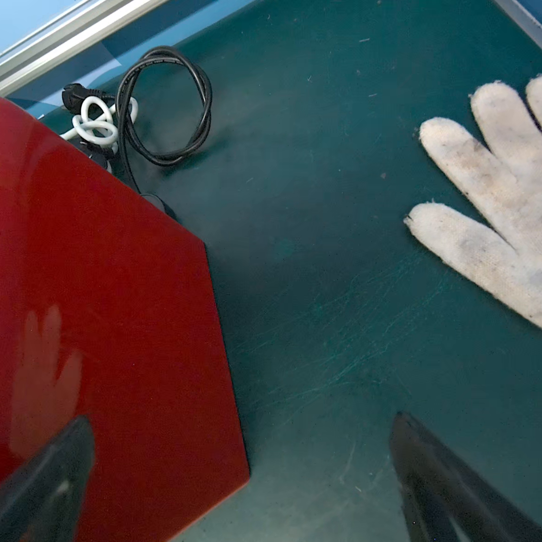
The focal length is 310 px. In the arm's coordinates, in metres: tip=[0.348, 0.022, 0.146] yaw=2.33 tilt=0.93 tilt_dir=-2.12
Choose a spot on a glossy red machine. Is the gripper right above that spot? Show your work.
Glossy red machine: at (69, 320)
Where the gripper would land: (299, 431)
Offset right in the picture ~ -0.062 m
Offset up in the picture ~ 0.038 m
Picture right, in the arm's axes = (cos(yaw), sin(yaw)) = (cos(2.33), sin(2.33)) = (-0.688, 0.725)
Picture up, in the arm's axes = (-sin(yaw), cos(yaw)) = (-0.725, -0.688)
Move = offset right * picture right + offset up * picture up = -0.062 * (-0.688, 0.725) + 0.038 * (-0.725, -0.688) = (0.015, -0.071) m
New position = tip + move = (0.348, 0.022) + (0.015, -0.071) = (0.363, -0.049) m
Length of the move = sqrt(0.015**2 + (-0.071)**2) = 0.073 m
Lined up (within 0.02 m)? 0.073 >= 0.02, so no
